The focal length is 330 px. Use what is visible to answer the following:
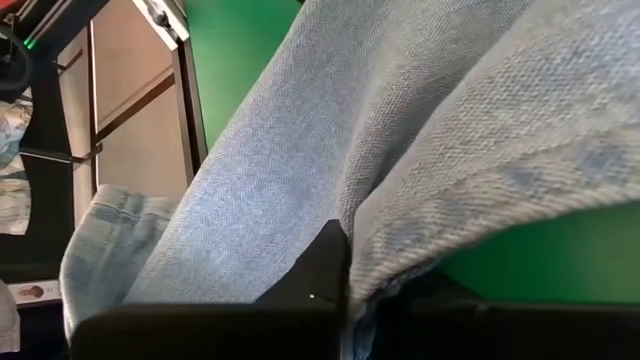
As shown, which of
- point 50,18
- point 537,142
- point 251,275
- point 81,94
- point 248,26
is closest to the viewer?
point 537,142

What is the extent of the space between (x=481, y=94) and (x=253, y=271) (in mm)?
108

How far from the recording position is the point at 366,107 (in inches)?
4.79

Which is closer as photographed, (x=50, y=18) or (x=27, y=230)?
(x=50, y=18)

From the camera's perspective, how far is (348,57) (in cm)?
12.8

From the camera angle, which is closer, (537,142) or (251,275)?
(537,142)

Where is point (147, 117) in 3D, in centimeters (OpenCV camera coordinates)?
(-89.4, -32.1, 167.8)

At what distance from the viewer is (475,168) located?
80mm

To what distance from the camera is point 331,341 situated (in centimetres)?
3.5

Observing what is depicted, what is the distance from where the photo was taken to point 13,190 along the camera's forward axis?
1578 millimetres

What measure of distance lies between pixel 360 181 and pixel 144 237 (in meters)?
0.111

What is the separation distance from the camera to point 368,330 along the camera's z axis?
0.246 feet

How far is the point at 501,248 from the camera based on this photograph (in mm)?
105

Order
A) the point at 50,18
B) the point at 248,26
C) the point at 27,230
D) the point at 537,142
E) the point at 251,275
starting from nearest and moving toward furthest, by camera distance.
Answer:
the point at 537,142 < the point at 251,275 < the point at 248,26 < the point at 50,18 < the point at 27,230

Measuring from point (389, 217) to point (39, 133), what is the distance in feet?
7.906

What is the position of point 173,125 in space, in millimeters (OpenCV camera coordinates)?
(-696, -256, 1545)

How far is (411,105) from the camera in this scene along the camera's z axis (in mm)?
109

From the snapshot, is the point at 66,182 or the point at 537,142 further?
the point at 66,182

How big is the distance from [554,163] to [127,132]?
2.030 meters

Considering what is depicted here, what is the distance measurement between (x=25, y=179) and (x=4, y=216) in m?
0.239

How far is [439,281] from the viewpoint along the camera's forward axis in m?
0.062

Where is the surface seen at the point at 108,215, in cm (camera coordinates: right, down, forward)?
(-10.1, 1.8, 15.4)
